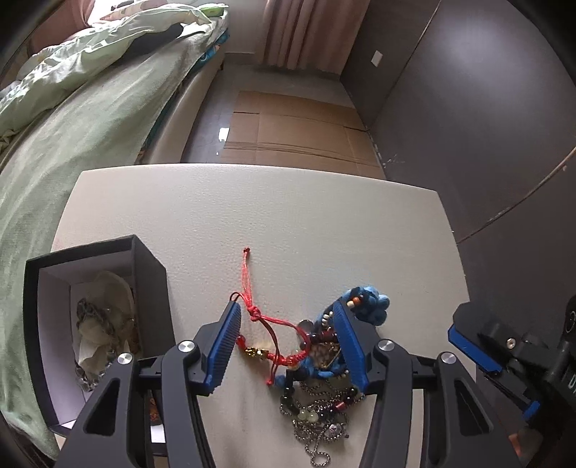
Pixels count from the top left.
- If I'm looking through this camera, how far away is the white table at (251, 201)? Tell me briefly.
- The depth of the white table at (251, 201) is 18.2cm.
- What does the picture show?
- A robot gripper is positioned over a pale table holding a pile of jewelry and a dark box.
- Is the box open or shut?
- The box is open.
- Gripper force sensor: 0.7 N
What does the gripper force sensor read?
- The gripper force sensor reads 0.7 N.
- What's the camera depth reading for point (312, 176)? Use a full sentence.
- From the look of it, point (312, 176) is 20.6cm from the camera.
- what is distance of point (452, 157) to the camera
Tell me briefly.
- The range from the camera to point (452, 157) is 50.9cm.
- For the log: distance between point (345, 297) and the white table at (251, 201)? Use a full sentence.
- Measured in 3D, the distance from point (345, 297) to the white table at (251, 201) is 10.7cm.
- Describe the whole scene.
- A pale table holds a tangle of bracelets and chains, including a red cord and a twisted blue piece, with a dark box at the left containing more items. Black gripper fingers with blue inner pads reach in from the bottom. Behind the table are a bed with a green cover, flattened cardboard on the floor and a curtain.
